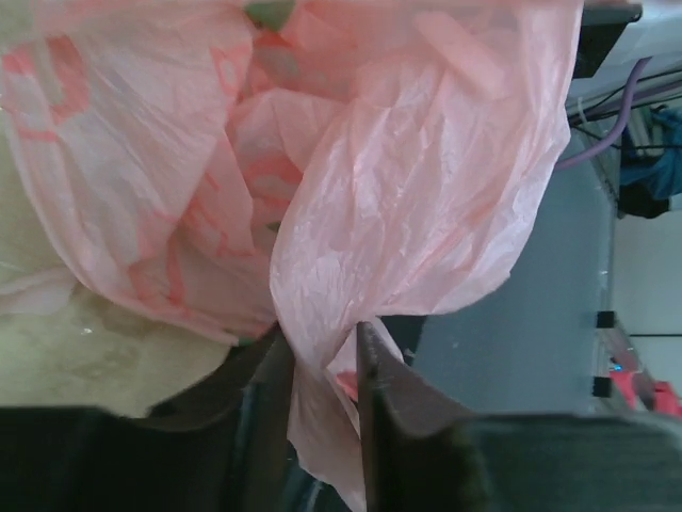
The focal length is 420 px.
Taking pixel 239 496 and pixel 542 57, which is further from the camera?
pixel 542 57

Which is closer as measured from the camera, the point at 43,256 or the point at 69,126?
the point at 69,126

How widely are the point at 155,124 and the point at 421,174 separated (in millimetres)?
89

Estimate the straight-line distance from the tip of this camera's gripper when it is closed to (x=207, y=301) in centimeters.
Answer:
6.9

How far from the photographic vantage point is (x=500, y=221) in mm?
147

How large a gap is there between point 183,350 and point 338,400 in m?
0.105

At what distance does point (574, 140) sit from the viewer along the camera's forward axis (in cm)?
68.0

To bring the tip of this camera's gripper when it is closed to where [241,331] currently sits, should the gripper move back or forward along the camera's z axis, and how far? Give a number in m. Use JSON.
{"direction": "forward", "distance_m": 0.053}

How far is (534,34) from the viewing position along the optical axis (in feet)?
0.471

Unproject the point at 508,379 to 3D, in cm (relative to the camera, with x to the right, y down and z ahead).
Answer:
(16.2, 12.1, 41.6)

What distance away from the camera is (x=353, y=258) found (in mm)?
127

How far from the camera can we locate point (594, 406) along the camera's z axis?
0.589m

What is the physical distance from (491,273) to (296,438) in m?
0.090

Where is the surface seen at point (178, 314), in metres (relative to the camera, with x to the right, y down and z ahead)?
(-0.076, 0.025, 0.185)

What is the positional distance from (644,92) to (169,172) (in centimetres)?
70.0

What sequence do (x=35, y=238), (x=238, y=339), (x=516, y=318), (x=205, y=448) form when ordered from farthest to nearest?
(x=516, y=318), (x=238, y=339), (x=35, y=238), (x=205, y=448)

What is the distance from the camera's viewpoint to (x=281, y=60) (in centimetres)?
17.4

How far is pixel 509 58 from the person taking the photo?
5.69 inches

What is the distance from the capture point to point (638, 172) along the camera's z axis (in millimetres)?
1153

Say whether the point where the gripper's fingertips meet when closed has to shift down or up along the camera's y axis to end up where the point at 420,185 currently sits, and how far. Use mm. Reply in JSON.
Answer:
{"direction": "up", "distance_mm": 48}

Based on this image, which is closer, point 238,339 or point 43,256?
point 43,256

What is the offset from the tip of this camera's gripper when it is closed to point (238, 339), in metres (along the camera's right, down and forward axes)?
(-0.046, 0.015, 0.056)

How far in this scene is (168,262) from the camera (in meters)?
0.176

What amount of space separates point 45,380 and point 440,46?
0.631ft

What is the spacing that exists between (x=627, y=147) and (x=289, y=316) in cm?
132.3

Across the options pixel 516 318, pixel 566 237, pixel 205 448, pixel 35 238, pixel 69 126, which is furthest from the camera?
pixel 566 237

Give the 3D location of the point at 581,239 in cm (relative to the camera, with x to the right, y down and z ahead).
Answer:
(37.1, -3.2, 65.5)
